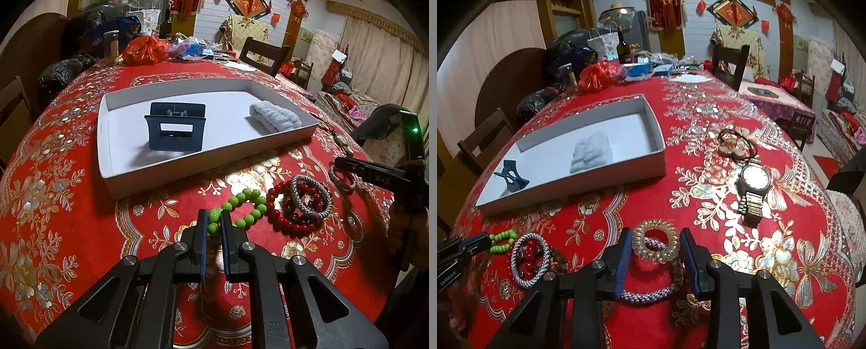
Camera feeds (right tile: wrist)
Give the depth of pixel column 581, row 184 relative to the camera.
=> ~0.173 meters.
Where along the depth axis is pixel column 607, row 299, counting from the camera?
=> ~0.065 meters.
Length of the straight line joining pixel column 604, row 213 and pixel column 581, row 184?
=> ~0.043 meters.
